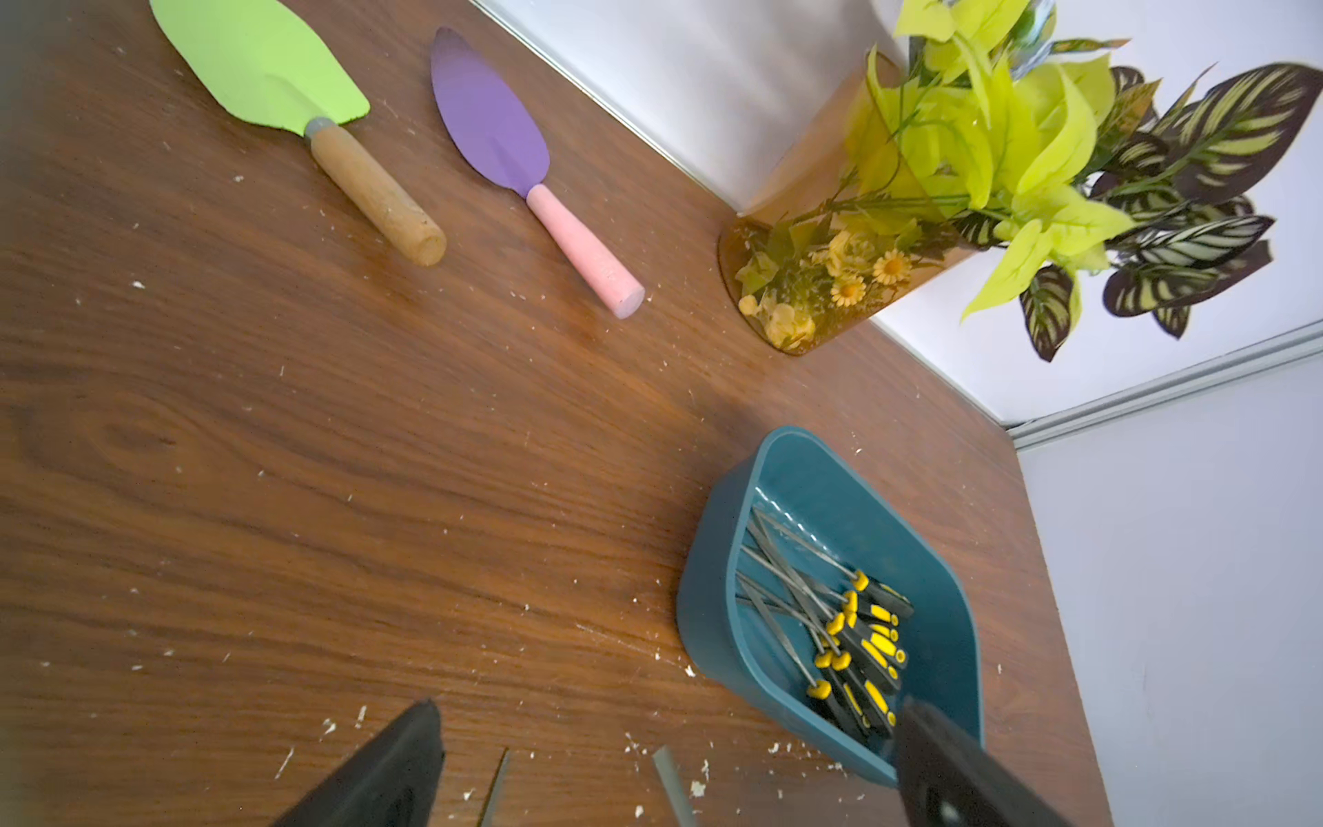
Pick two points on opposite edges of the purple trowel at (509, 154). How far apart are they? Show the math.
Physical size ≈ 21.5 cm
Edge pixels: (433, 42), (620, 317)
Size in pixels = √((620 − 433)² + (317 − 42)²) = 333 px
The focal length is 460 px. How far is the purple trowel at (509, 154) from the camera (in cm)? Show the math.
Distance from the camera = focal length × physical size ÷ size in pixels = 460 × 21.5 ÷ 333 = 29.7 cm
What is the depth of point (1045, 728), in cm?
52.0
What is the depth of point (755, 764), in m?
0.29
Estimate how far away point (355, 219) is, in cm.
25.7
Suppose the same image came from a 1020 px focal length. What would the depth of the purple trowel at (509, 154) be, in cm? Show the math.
Distance from the camera = focal length × physical size ÷ size in pixels = 1020 × 21.5 ÷ 333 = 65.9 cm
